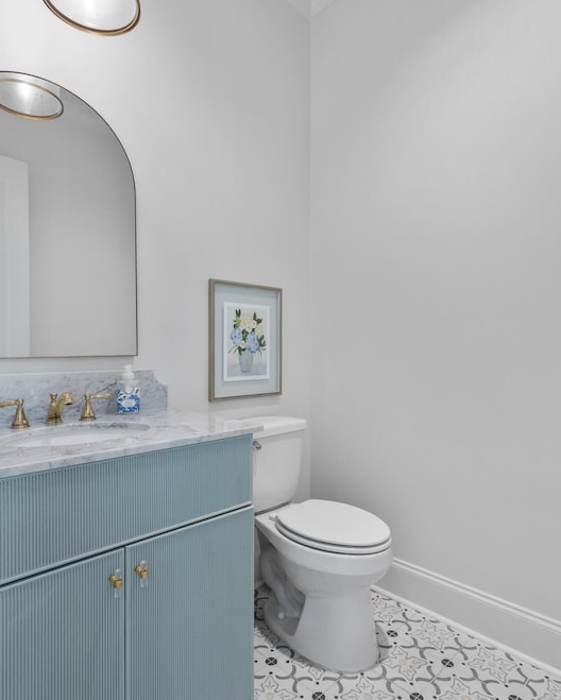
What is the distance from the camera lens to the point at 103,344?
155 centimetres

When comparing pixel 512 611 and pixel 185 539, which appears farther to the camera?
pixel 512 611

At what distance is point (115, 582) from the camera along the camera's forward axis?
98 cm

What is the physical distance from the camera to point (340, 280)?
2241 mm

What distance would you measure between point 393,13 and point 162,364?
183cm

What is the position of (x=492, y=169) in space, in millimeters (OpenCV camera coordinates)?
(792, -673, 1730)

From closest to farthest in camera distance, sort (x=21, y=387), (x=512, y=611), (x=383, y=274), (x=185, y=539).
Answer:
(x=185, y=539)
(x=21, y=387)
(x=512, y=611)
(x=383, y=274)

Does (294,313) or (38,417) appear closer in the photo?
(38,417)

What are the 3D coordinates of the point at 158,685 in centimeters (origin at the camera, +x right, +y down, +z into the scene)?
(-30, 84, 106)

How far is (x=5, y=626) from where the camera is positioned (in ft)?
2.73

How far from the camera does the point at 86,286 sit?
153 cm

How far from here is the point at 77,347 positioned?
1.49 m

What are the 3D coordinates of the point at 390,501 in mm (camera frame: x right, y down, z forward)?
(503, 700, 2031)

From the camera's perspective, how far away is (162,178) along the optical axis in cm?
174

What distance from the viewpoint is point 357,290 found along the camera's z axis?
7.09 ft

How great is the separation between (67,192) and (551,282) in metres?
1.68

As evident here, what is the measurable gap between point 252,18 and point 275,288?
1.21 metres

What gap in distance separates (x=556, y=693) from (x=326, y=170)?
91.2 inches

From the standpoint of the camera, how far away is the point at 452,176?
184 centimetres

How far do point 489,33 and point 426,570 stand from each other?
214cm

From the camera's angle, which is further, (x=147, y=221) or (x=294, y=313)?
(x=294, y=313)

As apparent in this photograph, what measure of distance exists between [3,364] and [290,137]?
170 centimetres

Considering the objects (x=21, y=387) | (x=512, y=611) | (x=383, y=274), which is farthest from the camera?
(x=383, y=274)
